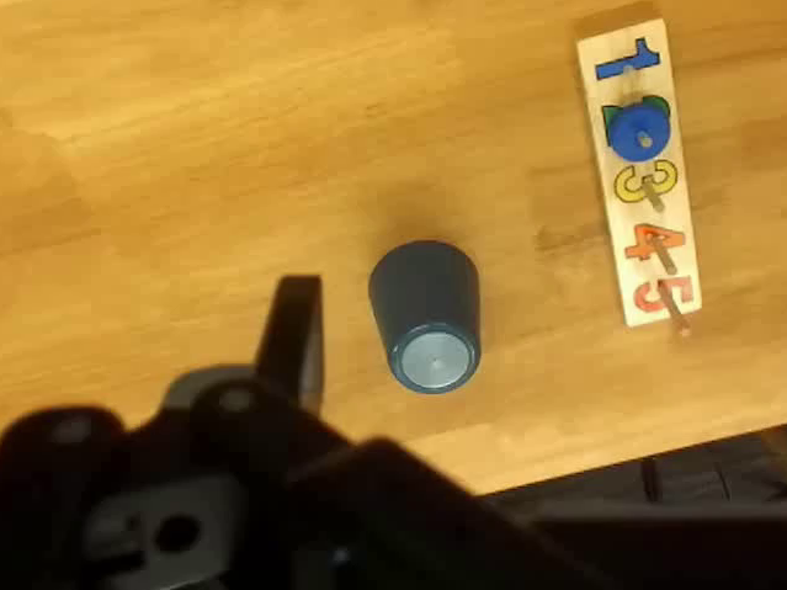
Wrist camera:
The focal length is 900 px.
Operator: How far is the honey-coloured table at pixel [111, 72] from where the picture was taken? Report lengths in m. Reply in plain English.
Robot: Along the camera's viewing axis, the honey-coloured table is 0.558m out.
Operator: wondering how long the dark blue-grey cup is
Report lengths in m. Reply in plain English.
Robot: The real-world length of the dark blue-grey cup comes to approximately 0.105m.
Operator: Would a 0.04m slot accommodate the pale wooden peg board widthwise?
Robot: no
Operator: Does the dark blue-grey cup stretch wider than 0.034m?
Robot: yes
